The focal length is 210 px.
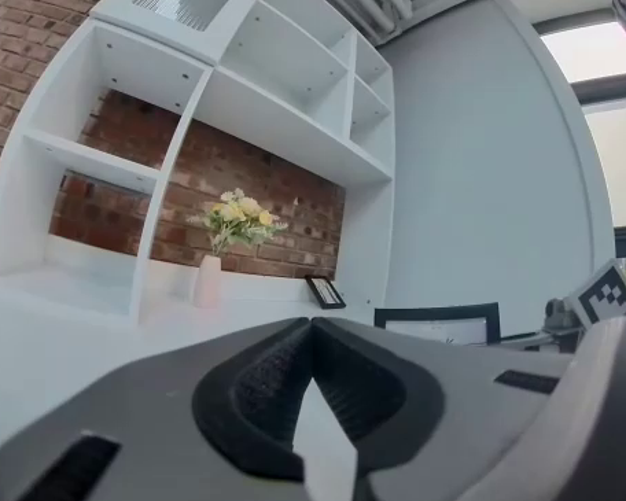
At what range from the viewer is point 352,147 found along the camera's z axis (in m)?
0.56

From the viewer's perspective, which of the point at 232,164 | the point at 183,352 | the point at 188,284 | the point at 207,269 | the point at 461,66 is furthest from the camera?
the point at 461,66

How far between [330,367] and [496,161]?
1.07 meters

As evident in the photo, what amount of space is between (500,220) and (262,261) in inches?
37.82

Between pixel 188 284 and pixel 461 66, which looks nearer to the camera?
pixel 188 284

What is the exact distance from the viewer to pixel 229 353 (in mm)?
76

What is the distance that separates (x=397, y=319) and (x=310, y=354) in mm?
195

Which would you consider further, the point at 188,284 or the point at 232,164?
the point at 232,164

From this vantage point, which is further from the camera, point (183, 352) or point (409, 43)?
point (409, 43)

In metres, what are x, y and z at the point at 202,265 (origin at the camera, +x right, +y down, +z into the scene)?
(-0.256, 0.042, 0.453)

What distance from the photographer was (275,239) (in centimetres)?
77.7

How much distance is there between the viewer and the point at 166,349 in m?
0.24

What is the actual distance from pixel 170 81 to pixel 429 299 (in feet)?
3.86

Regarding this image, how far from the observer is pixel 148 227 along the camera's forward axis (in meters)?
0.27

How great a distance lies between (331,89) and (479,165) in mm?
736

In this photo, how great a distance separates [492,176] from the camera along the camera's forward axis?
2.282 ft

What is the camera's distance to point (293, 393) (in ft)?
0.32

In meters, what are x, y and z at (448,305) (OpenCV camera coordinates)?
(0.578, 0.254, 0.814)

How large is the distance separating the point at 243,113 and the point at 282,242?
483 millimetres

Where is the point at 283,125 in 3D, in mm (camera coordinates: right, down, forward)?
(-78, -329, 478)

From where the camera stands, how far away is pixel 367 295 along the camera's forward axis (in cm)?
75.9

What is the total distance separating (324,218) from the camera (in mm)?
936

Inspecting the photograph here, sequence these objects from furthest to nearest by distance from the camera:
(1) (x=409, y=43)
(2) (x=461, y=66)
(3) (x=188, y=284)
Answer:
(1) (x=409, y=43) > (2) (x=461, y=66) > (3) (x=188, y=284)
